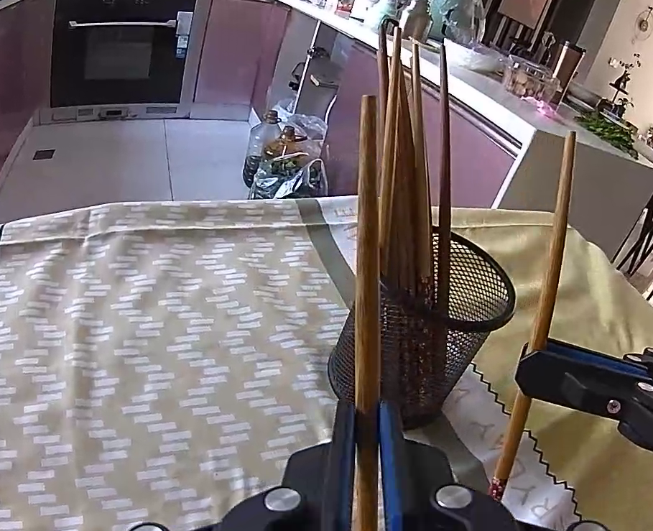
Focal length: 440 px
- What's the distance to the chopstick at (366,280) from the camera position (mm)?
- ~127 mm
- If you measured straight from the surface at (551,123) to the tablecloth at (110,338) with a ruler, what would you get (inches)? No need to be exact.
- ~35 in
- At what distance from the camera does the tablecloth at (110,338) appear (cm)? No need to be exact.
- ~26 cm
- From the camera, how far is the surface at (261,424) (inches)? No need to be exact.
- ~9 in
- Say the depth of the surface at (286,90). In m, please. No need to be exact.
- ~1.93 m
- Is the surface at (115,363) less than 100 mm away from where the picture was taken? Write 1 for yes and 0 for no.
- 0
